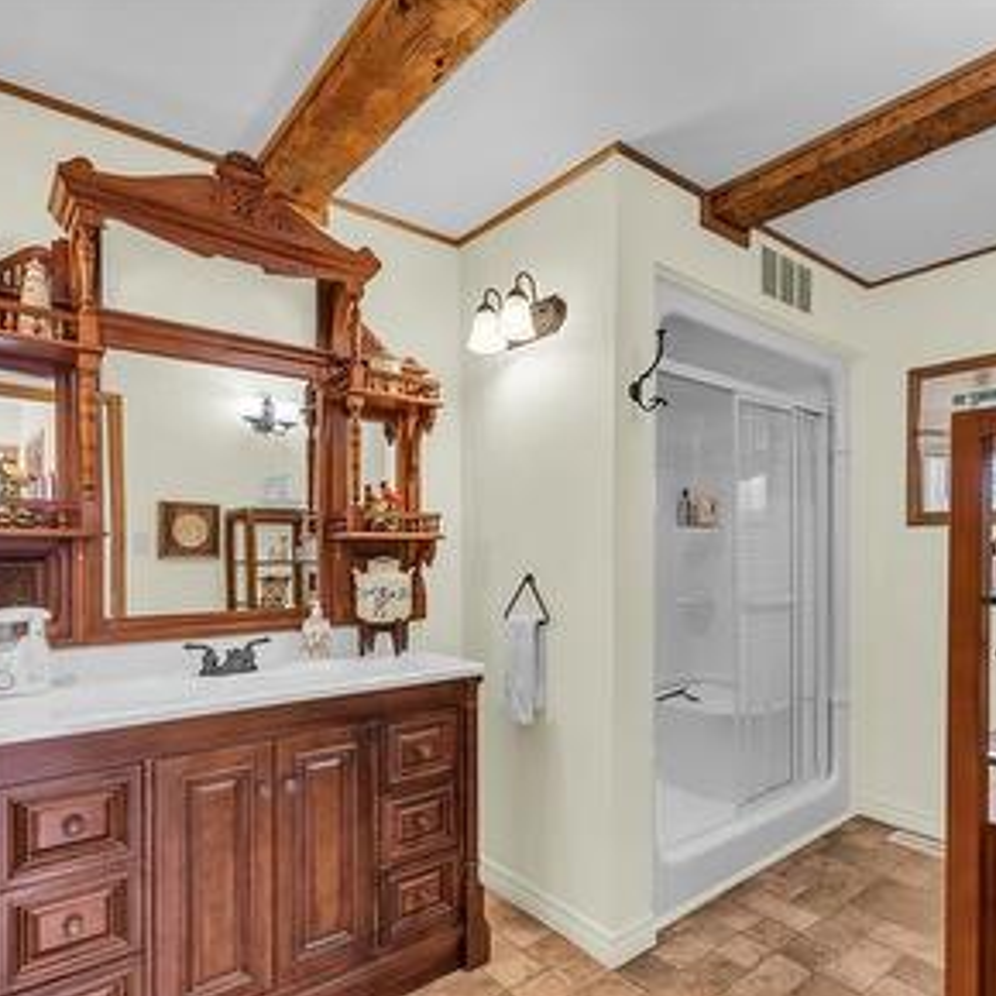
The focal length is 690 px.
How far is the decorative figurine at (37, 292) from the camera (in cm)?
178.8
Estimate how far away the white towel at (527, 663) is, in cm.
238.9
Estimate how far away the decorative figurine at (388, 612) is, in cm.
236.3
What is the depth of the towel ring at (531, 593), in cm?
245.2
